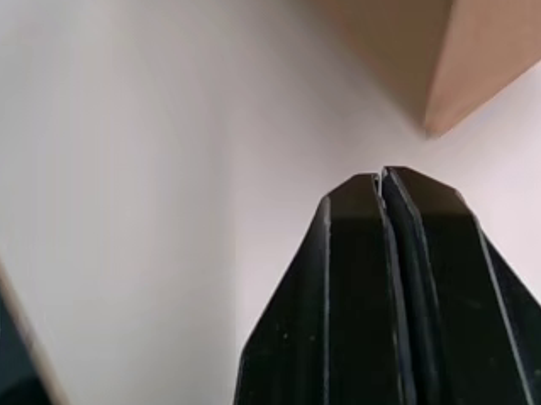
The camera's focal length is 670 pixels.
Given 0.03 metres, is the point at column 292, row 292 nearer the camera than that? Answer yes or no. no
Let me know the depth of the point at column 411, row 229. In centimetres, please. 7.2
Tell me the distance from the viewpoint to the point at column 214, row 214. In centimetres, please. 19.2
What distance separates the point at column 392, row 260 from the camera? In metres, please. 0.070
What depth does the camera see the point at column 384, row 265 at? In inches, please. 2.7
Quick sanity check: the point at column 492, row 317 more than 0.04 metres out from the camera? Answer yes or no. yes
